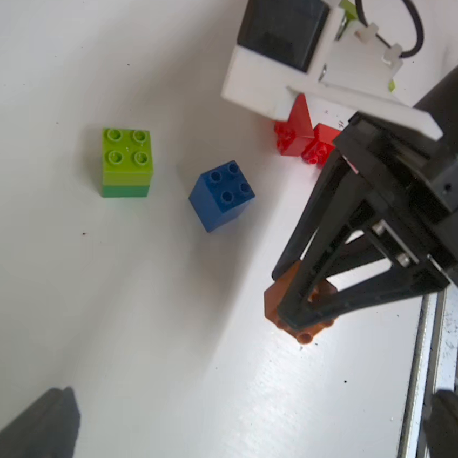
Q1. Viewing this photo upside down, on which side of the blue brick at (222, 195) does the lime-on-green brick at (126, 161) appear: left or right?
A1. right

Q2. To reach the lime-on-green brick at (126, 161) starting at the blue brick at (222, 195), which would be the wrong way to move in the image, right or left?
A2. right

